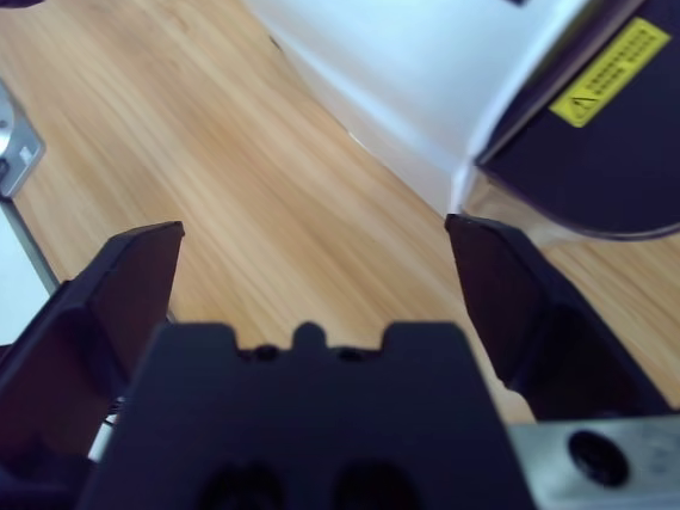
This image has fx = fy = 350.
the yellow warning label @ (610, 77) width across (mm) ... 14
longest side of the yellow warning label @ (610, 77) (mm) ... 46
